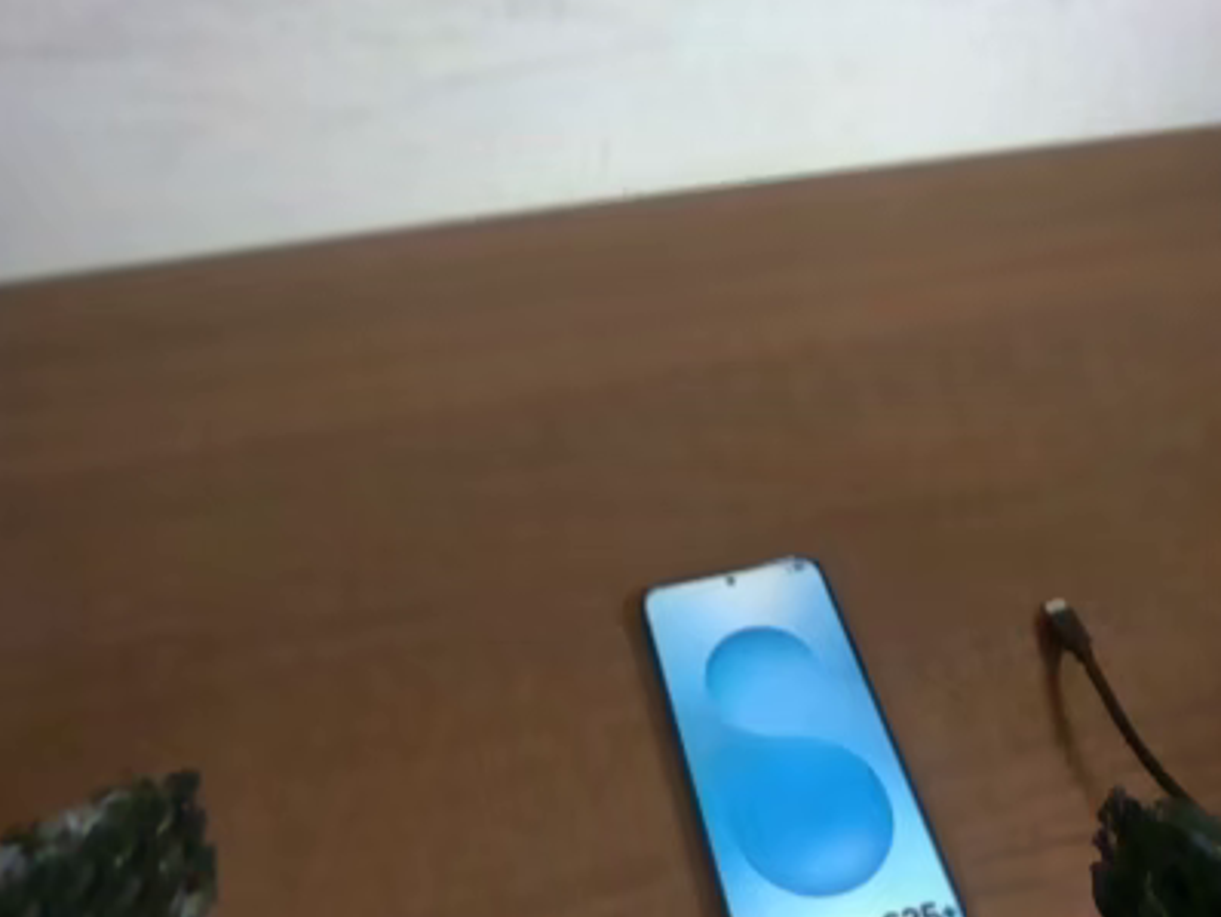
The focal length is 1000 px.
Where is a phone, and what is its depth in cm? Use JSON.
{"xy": [845, 909], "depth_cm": 31.9}
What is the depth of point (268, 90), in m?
0.488
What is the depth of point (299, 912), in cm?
32.2
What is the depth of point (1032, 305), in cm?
53.1
